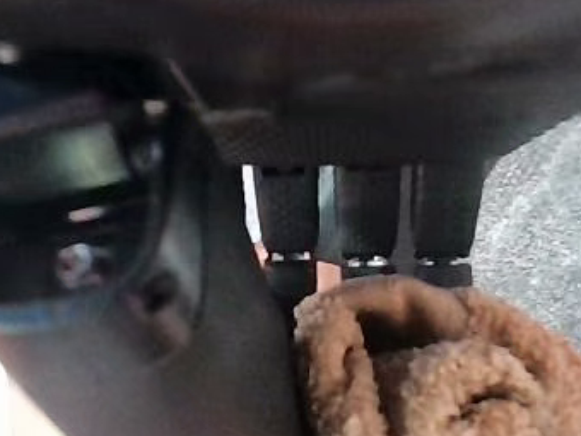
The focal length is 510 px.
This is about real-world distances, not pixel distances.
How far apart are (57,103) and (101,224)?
0.013 meters

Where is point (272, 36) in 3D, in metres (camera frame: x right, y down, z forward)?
(-0.002, -0.018, 0.057)

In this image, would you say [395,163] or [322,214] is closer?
[395,163]

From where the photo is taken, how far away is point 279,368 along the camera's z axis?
0.080 metres

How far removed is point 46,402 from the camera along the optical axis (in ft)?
0.205

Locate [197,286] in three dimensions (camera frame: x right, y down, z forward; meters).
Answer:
(-0.011, 0.008, 0.061)

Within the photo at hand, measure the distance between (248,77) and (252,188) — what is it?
0.166ft

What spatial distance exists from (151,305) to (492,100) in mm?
47

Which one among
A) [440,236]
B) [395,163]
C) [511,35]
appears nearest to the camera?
[511,35]

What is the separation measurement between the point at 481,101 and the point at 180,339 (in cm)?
4.7

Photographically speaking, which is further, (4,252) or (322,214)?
(322,214)

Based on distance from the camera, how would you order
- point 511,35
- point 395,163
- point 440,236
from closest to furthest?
point 511,35
point 395,163
point 440,236

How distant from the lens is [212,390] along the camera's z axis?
2.62 inches

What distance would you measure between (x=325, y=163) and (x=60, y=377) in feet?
0.167

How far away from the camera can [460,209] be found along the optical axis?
0.385 ft

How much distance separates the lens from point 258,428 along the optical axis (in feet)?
0.244

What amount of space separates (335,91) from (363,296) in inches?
1.63

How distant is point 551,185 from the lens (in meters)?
0.519

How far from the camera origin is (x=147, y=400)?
6.4 centimetres

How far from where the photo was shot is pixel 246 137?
0.080 metres

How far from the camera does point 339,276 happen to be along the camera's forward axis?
14.1 centimetres

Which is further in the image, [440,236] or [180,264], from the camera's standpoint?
[440,236]

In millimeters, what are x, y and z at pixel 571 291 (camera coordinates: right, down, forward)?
(268, 69, 480)
